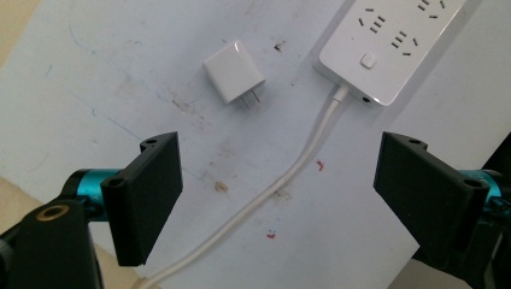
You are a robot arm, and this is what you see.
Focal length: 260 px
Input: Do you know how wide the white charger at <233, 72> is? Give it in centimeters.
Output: Measured across, the white charger at <233, 72> comes to 4.5 centimeters.
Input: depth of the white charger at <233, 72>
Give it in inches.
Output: Along the camera's viewing axis, the white charger at <233, 72> is 10.4 inches out.
